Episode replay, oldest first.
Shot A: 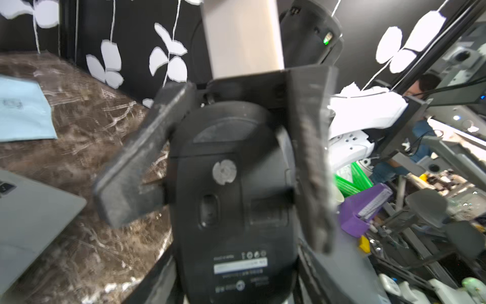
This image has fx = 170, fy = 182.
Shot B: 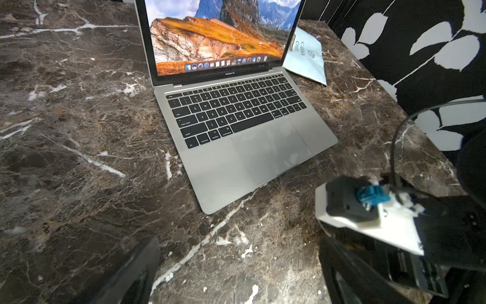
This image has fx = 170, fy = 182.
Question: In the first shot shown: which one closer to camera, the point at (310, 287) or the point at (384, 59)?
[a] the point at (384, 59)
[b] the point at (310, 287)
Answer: [b]

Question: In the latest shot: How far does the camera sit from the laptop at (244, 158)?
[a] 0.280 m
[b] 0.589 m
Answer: [a]

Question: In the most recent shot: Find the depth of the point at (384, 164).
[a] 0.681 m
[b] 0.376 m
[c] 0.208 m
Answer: [b]

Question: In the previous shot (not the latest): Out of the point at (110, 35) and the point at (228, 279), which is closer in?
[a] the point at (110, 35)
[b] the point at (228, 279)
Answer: [b]

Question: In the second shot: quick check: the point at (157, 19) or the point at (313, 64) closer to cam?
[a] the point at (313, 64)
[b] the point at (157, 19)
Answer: [b]

